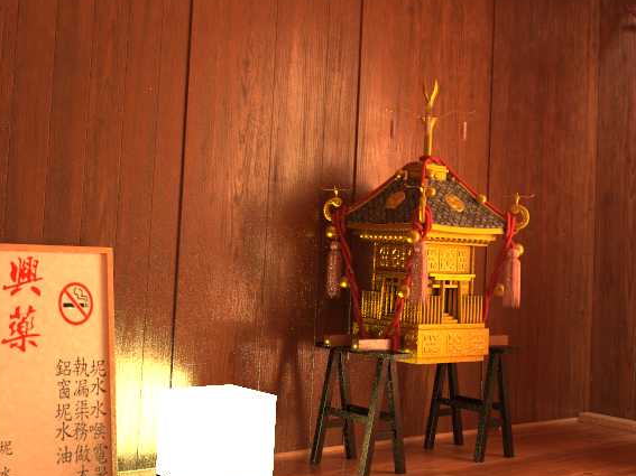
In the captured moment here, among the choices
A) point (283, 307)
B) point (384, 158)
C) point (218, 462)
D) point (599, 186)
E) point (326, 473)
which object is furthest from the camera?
point (599, 186)

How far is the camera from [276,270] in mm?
3893

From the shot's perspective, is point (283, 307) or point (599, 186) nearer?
point (283, 307)

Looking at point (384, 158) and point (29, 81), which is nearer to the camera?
point (29, 81)

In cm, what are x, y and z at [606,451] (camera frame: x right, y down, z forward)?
(123, 91, 423)

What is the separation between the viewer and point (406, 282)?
12.0 feet

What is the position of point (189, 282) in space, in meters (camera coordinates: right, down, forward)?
(-0.47, 0.16, 3.65)

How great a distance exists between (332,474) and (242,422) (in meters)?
0.53

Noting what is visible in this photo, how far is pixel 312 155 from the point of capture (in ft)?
13.1

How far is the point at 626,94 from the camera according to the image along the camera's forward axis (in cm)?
497

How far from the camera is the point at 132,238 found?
11.6ft

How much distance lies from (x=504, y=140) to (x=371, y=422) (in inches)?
66.8

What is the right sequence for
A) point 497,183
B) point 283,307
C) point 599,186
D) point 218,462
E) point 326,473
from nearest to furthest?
point 218,462
point 326,473
point 283,307
point 497,183
point 599,186

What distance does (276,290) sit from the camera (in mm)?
3893

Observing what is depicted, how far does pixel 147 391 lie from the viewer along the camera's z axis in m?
3.57

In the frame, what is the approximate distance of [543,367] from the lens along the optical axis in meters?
4.87

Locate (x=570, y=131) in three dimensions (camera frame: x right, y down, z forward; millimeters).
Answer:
(1284, -541, 4968)

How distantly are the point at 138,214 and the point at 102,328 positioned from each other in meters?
0.44

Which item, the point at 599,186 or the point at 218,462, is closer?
the point at 218,462

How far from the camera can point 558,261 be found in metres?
4.92

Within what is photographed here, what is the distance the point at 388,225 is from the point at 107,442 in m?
1.28

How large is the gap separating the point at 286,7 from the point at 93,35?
2.74 feet

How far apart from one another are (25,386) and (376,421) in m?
1.22
